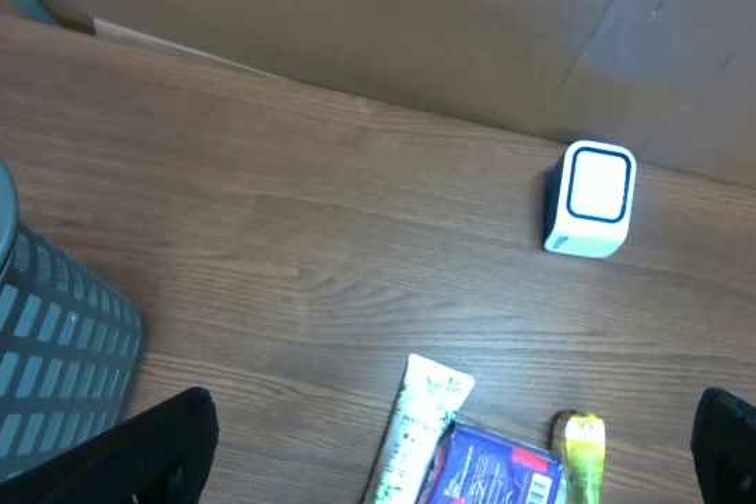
### Quick one: fingertip distance to the grey basket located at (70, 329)?
368 mm.

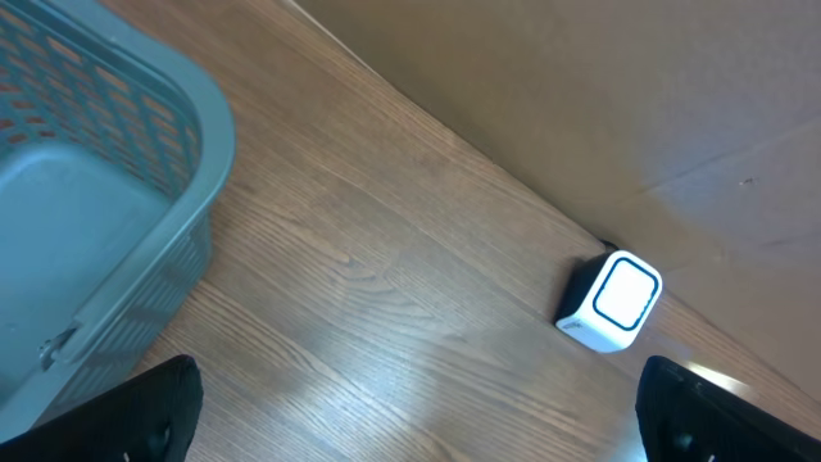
### Quick one: fingertip distance to the grey plastic basket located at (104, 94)?
345 mm.

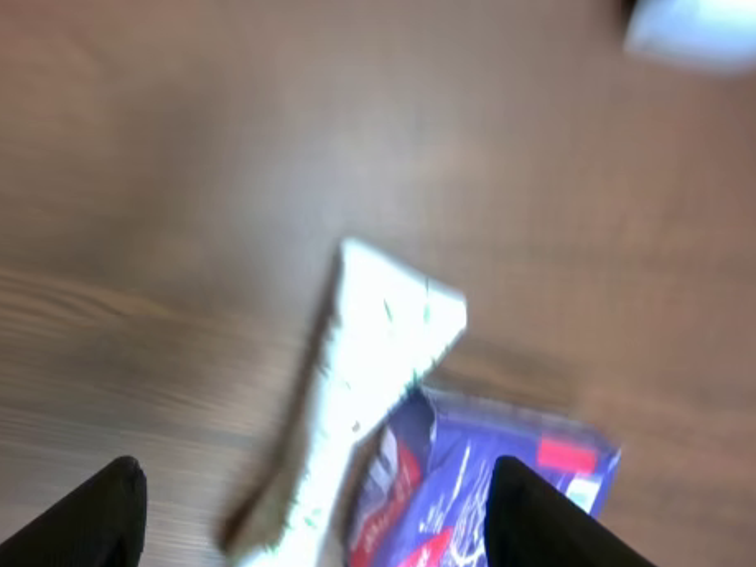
### Quick one: fingertip distance to the purple packet?
220 mm.

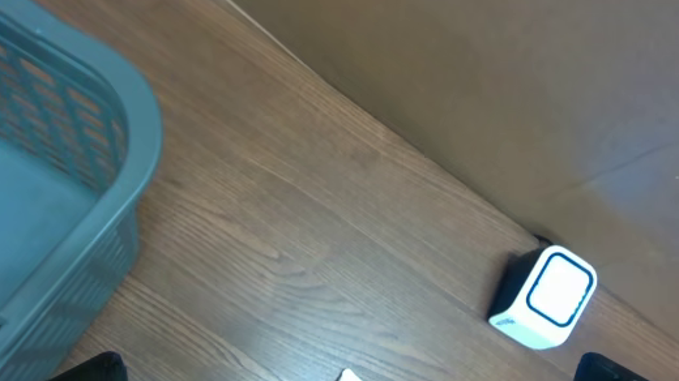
### Quick one: fingertip distance to the grey plastic basket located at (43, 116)?
382 mm.

